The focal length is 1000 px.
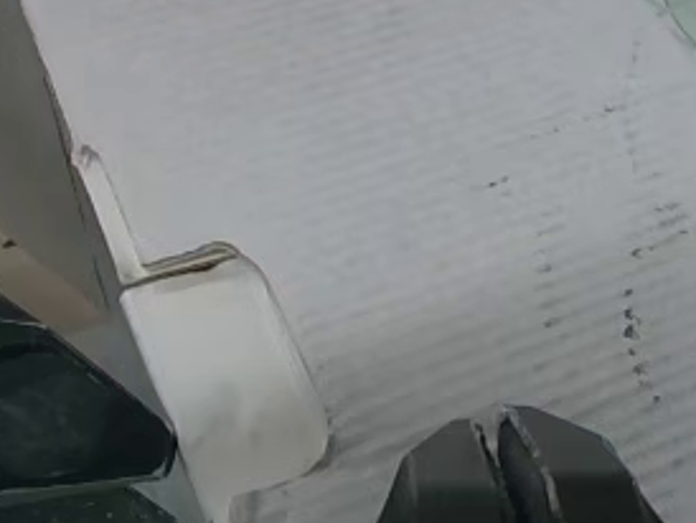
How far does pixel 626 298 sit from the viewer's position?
0.113m

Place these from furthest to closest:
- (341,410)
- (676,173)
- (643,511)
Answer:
1. (676,173)
2. (341,410)
3. (643,511)

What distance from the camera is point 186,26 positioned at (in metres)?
0.143

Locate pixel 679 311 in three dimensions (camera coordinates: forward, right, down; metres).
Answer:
(0.112, 0.038, 0.006)

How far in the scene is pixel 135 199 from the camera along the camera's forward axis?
122mm

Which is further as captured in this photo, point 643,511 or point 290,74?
point 290,74

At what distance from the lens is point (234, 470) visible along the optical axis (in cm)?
9.9

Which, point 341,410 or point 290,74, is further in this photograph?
point 290,74

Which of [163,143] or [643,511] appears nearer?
[643,511]

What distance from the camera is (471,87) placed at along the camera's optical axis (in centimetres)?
13.6

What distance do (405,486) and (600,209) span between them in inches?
2.10

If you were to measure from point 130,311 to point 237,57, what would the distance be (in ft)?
0.146

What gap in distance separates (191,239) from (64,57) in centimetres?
3.8

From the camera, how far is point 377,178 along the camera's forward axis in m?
0.125

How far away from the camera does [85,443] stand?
119 millimetres

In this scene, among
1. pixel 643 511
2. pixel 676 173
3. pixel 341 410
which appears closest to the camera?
pixel 643 511

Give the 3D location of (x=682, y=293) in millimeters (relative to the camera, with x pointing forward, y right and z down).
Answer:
(114, 39, 4)

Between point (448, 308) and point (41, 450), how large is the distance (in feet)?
0.164

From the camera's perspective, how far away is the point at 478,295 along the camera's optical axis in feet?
0.372

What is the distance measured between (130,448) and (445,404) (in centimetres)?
4.1

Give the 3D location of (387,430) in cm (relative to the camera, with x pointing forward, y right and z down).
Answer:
(10.2, 0.4, 1.8)

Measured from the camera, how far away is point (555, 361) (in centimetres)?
10.8

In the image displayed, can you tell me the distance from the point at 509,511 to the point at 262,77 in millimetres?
76
